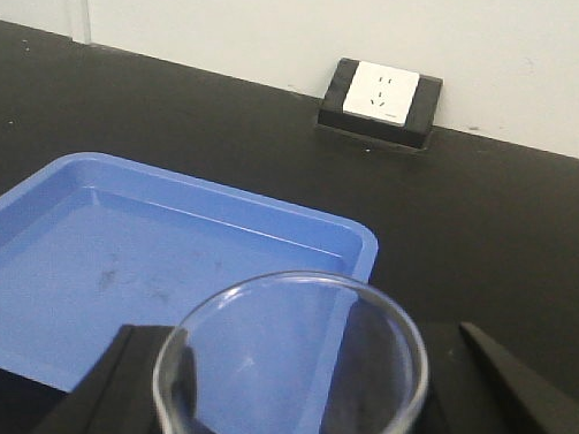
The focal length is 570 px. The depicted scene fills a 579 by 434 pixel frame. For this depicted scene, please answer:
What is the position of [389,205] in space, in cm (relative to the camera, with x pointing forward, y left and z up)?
(62.4, -11.0, 1.3)

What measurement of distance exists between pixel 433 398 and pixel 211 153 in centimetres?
60.6

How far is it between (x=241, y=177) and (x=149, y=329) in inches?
20.83

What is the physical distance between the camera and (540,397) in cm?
8.5

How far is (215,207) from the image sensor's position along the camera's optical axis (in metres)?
0.56

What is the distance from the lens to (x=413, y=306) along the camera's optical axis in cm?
49.0

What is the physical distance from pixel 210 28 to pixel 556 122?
20.06 inches

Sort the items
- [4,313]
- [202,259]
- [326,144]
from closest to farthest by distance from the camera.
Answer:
[4,313], [202,259], [326,144]

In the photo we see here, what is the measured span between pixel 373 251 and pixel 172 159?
10.92 inches

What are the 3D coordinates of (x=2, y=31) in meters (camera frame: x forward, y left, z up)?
(0.947, 0.469, 0.304)

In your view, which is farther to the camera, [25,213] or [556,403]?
[25,213]

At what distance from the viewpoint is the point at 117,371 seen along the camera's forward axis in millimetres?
99

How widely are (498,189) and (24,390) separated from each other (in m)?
0.54

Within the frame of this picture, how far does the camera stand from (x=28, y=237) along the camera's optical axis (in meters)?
0.51

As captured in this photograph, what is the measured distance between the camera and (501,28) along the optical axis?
0.72 meters

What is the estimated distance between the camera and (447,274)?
533mm

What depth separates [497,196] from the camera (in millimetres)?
665

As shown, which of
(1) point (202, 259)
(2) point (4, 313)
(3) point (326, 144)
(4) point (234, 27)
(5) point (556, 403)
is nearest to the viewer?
(5) point (556, 403)

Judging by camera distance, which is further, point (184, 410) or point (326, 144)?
point (326, 144)

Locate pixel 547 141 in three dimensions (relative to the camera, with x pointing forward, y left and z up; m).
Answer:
(0.775, -0.350, 0.103)

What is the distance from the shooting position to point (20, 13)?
0.96 meters

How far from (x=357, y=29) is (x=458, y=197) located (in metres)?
0.29

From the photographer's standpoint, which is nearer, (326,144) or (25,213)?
(25,213)
